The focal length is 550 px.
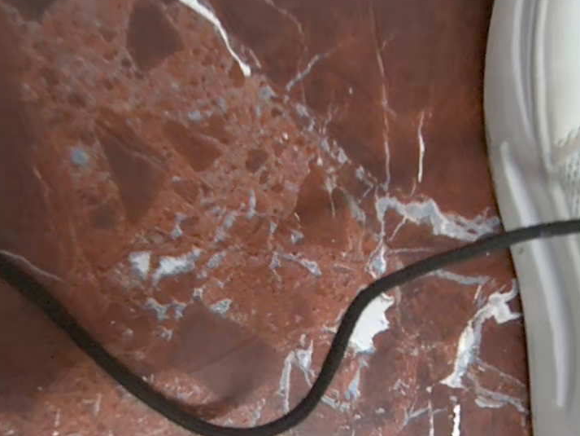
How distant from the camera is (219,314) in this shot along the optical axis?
0.507 ft

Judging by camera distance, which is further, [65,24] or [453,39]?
[453,39]

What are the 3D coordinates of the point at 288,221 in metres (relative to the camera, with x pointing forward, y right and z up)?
(0.164, -0.001, -0.002)

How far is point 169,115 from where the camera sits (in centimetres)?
15.2

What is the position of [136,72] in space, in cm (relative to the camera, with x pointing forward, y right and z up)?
(15.0, -4.2, 3.6)

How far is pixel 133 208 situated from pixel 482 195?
0.114 metres

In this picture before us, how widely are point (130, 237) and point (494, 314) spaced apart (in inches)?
4.86

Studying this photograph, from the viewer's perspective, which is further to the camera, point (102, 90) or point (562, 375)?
point (562, 375)

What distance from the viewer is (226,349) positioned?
6.10 inches

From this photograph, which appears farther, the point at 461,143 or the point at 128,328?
the point at 461,143

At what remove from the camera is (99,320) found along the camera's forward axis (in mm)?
142

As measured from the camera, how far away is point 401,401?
176 mm

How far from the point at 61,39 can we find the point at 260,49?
0.178 ft

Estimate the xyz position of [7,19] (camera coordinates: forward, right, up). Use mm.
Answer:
(138, -71, 46)

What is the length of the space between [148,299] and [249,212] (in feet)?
0.121

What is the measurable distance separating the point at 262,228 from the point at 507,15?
0.097m

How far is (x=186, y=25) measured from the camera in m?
0.155

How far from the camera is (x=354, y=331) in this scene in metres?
0.170

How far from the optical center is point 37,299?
5.30 inches

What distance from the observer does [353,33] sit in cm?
17.5

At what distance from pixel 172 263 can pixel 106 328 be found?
24mm
